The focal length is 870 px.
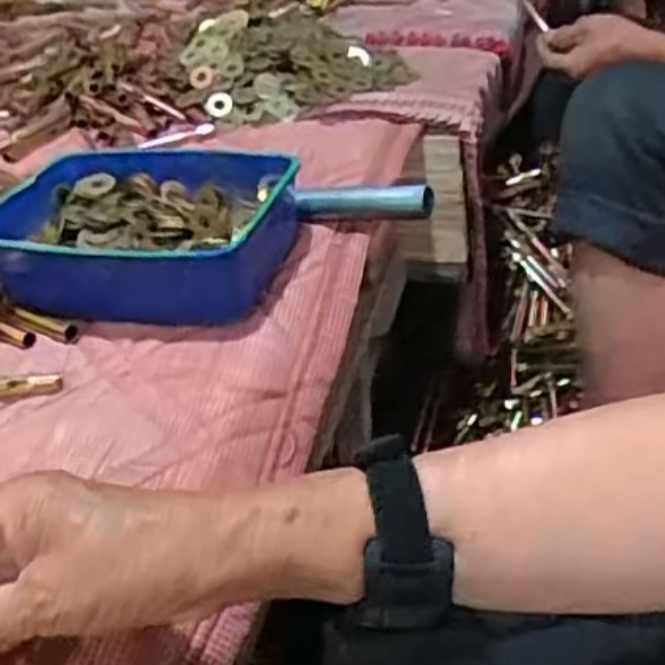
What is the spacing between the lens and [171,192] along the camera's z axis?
0.679 m

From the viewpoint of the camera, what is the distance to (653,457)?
13.77 inches

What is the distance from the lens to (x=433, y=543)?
355 mm

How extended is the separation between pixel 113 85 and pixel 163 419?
487 mm

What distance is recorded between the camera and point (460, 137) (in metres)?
0.825

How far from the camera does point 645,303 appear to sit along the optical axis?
0.819m

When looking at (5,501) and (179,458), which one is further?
(179,458)

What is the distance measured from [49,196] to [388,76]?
43.8 cm

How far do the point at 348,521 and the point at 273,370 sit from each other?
210 mm

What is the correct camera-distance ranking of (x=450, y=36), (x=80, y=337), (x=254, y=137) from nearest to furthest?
(x=80, y=337)
(x=254, y=137)
(x=450, y=36)

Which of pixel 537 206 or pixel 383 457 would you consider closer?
pixel 383 457

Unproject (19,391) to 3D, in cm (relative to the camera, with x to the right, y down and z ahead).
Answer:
(-18.7, 3.5, 54.1)

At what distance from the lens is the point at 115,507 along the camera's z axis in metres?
0.354

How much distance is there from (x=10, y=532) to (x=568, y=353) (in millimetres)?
844

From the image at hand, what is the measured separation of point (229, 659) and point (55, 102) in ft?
2.119

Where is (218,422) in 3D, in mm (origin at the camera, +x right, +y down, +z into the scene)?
(-64, 51, 507)

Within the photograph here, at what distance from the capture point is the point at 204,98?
2.865 feet

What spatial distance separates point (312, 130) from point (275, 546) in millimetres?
545

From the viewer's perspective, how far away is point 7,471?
0.491 metres

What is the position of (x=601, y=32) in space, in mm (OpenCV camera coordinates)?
(316, -353, 989)

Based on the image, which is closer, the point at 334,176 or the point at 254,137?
the point at 334,176

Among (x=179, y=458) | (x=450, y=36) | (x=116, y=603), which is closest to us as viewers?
(x=116, y=603)

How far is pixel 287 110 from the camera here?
0.855 metres
